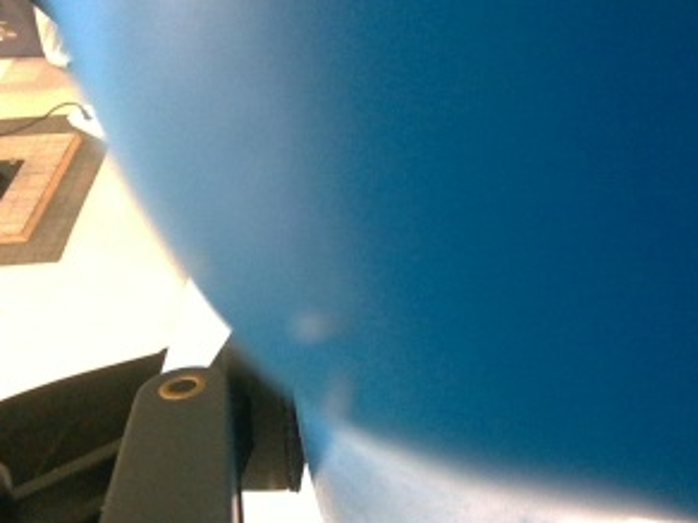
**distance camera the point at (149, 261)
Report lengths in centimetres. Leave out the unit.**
132.5

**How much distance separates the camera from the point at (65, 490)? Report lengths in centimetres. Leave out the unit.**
7.1

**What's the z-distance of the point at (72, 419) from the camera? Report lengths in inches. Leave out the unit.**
16.1

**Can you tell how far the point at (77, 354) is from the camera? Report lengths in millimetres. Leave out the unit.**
1164

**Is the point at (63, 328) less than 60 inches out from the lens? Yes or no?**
yes

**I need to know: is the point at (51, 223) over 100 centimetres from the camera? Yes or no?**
yes

